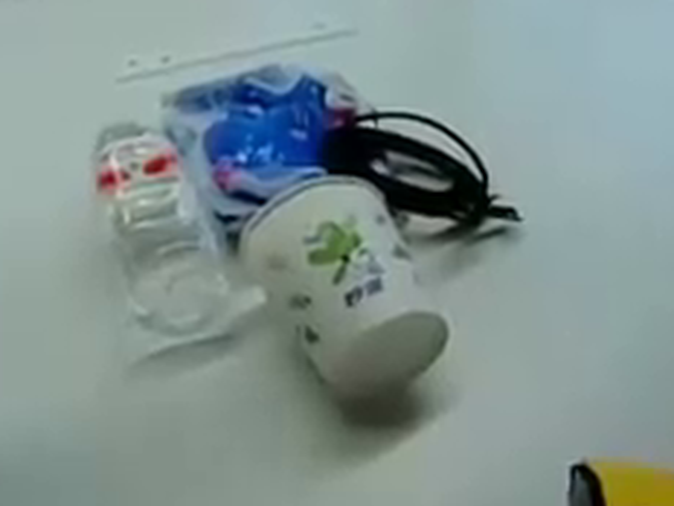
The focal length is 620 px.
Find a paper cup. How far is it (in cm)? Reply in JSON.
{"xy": [329, 257], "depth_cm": 24.5}
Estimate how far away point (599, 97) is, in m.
0.534
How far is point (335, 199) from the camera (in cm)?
26.7
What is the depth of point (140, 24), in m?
0.736
